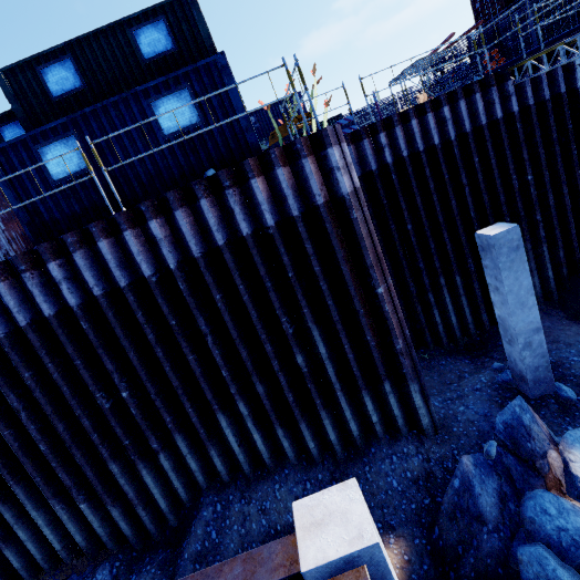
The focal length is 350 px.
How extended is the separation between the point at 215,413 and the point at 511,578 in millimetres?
5541

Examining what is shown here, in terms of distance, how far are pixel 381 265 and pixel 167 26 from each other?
360 inches

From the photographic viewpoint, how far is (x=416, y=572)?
20.8 feet

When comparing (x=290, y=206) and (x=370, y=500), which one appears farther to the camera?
(x=370, y=500)

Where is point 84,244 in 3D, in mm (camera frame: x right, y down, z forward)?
(-3787, -856, 6421)

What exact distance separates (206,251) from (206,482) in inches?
200

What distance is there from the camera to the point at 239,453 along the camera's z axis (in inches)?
305

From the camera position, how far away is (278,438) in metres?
7.81

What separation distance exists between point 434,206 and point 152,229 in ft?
27.6

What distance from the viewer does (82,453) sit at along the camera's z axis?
24.3 ft

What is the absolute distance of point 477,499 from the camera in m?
6.01

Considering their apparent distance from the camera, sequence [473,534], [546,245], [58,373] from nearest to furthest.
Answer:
1. [473,534]
2. [58,373]
3. [546,245]

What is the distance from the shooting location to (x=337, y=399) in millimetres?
7704

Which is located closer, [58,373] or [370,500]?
[58,373]

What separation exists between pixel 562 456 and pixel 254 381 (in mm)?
5587

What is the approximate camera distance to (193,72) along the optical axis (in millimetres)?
7945

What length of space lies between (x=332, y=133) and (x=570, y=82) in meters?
9.18

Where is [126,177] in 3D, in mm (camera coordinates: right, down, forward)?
(-3961, -2733, 8401)

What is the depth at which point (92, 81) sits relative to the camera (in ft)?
32.4

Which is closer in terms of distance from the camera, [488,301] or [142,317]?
[142,317]

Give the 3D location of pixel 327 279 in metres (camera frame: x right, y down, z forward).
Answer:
(0.73, -0.22, 7.01)

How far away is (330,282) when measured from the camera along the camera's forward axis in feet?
23.2

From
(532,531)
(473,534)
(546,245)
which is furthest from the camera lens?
(546,245)
